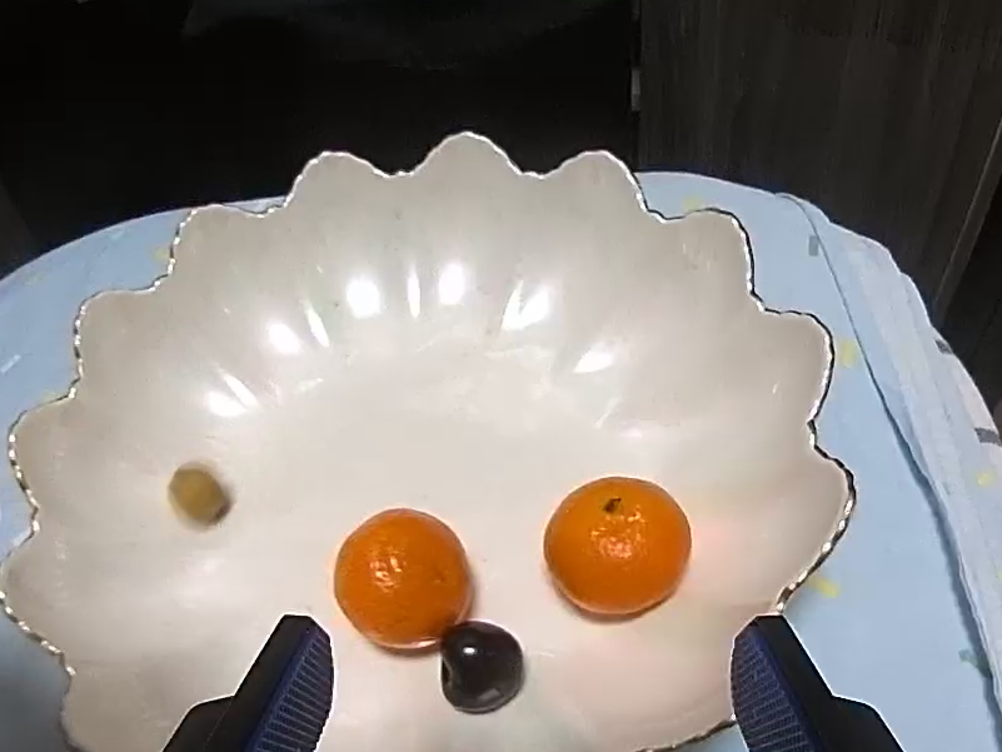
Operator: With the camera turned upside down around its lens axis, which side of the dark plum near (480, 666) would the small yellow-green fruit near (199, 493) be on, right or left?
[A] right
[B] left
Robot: [A]
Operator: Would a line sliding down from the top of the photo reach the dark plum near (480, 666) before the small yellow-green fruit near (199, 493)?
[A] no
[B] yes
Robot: [A]
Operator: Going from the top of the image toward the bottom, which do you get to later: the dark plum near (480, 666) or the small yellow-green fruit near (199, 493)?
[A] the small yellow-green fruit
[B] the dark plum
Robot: [B]
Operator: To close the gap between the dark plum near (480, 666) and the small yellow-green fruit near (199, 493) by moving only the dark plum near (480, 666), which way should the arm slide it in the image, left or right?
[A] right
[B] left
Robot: [B]
